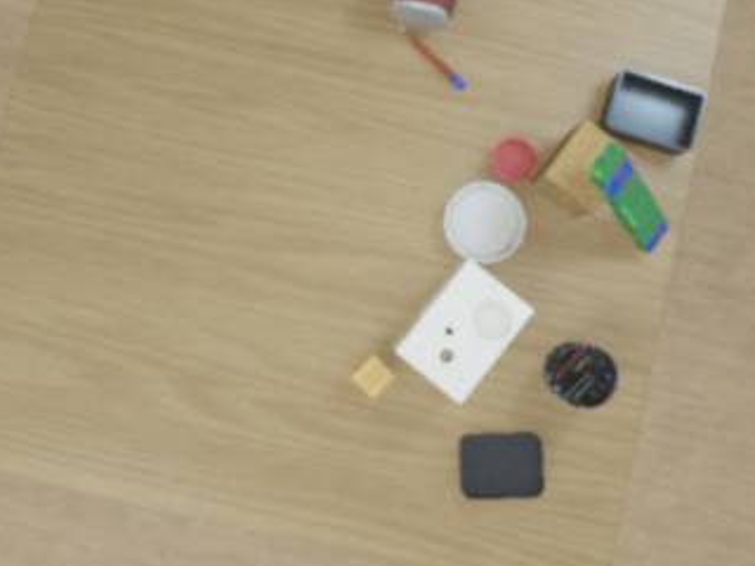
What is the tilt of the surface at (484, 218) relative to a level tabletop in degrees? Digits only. 0
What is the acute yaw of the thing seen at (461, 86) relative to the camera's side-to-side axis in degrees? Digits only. 44
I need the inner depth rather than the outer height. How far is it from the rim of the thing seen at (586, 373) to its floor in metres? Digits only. 0.05
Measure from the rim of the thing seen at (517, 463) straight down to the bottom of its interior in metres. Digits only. 0.01
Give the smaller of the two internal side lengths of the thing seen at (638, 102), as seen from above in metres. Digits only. 0.07
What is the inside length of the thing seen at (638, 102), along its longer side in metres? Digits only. 0.10
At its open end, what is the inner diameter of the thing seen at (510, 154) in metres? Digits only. 0.05
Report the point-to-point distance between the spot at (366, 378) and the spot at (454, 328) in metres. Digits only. 0.11
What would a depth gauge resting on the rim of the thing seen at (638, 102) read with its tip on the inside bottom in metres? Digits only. 0.03
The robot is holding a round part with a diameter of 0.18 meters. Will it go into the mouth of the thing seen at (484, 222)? No.
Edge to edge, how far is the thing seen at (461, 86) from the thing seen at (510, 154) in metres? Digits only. 0.08
